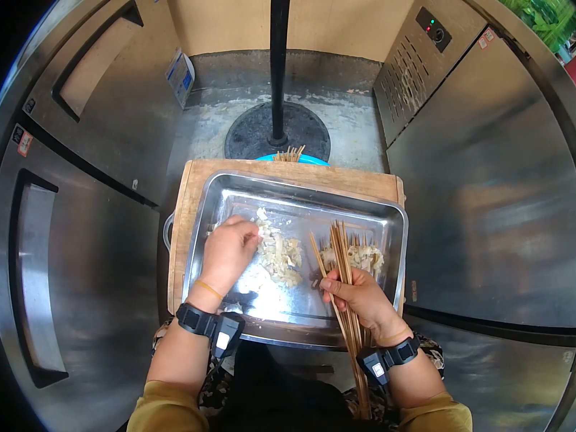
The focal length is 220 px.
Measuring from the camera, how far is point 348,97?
36.05 inches

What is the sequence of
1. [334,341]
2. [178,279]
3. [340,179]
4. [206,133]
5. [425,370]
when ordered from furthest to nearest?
[206,133], [340,179], [178,279], [334,341], [425,370]

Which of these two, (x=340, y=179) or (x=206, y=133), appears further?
(x=206, y=133)

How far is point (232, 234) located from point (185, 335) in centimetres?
16.0

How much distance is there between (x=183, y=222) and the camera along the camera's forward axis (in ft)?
1.349

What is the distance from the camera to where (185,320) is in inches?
9.84

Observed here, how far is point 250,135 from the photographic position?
80.9 cm

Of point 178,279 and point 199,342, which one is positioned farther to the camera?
point 178,279

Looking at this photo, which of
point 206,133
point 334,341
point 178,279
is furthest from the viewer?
point 206,133

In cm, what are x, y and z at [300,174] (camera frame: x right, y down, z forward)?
(2.4, -8.3, 44.5)

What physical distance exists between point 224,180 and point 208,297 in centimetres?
22.8

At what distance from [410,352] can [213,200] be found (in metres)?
0.414

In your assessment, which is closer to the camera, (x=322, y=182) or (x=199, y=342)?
(x=199, y=342)

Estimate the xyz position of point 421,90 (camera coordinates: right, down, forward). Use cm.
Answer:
(37.5, -37.5, 48.4)

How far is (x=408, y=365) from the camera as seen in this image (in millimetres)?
235

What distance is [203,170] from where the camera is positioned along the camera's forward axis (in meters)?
0.442

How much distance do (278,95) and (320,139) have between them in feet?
1.042

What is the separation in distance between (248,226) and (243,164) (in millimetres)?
161

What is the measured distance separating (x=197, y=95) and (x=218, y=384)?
1.070 m

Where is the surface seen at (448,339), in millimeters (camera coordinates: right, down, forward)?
(377, 300, 365)

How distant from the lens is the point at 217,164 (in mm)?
448

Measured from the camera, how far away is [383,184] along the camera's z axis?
1.475 feet

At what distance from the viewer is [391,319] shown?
262 millimetres
